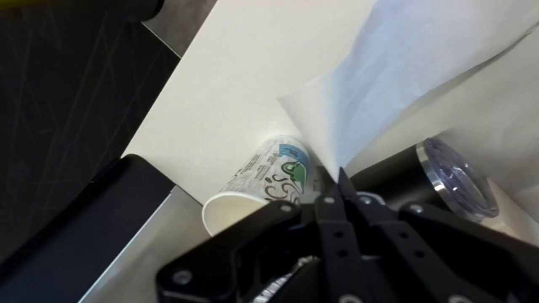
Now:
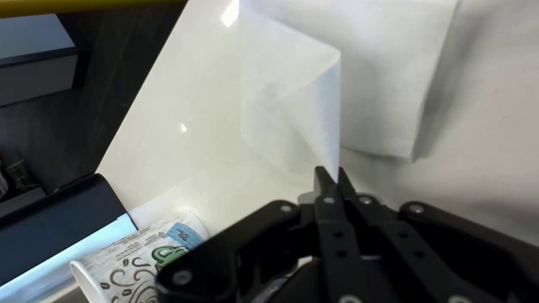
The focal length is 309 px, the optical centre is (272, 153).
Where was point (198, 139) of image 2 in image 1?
[304, 35]
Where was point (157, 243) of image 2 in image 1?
[279, 161]
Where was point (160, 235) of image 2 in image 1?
[275, 155]
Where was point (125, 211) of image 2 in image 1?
[174, 184]
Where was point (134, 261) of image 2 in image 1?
[275, 178]
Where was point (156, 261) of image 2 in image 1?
[289, 175]
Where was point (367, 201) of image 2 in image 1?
on the gripper
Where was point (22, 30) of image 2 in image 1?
out of view
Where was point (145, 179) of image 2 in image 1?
[212, 126]
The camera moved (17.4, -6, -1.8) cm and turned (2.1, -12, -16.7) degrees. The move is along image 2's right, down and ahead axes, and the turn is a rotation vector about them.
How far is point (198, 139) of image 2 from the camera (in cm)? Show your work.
Same point in image 1: (304, 35)
Lens distortion: small
Without the rotation = (304, 35) rotated by (-2.1, 12, 16.7) degrees = (403, 66)
Shift in x = 403 - 198 = 205 px
Pixels from centre = 403 - 272 = 131 px
Depth = (focal length * move right - pixels from centre * move ahead) / shift = (309 * 17.4 - 131 * (-1.8)) / 205 = (5376.6 - (-235.8)) / 205 = 5612.4 / 205 = 27.4 cm
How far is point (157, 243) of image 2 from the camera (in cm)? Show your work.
Same point in image 1: (279, 161)
Lens distortion: small
Without the rotation = (279, 161) rotated by (-2.1, 12, 16.7) degrees = (340, 184)
Shift in x = 340 - 157 = 183 px
Pixels from centre = 340 - 272 = 68 px
Depth = (focal length * move right - pixels from centre * move ahead) / shift = (309 * 17.4 - 68 * (-1.8)) / 183 = (5376.6 - (-122.4)) / 183 = 5499 / 183 = 30.0 cm
